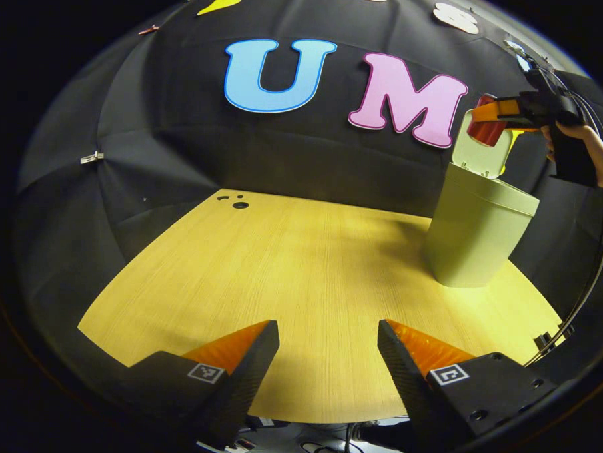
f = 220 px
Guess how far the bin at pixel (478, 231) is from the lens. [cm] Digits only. 31.5
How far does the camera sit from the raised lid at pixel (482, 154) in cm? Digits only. 37.9
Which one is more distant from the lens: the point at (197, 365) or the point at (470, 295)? point at (470, 295)
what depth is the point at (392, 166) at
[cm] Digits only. 61.1
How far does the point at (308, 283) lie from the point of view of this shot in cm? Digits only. 41.1
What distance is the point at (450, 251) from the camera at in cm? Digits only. 39.5
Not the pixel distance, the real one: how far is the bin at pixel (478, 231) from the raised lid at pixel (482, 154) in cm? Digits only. 26.7
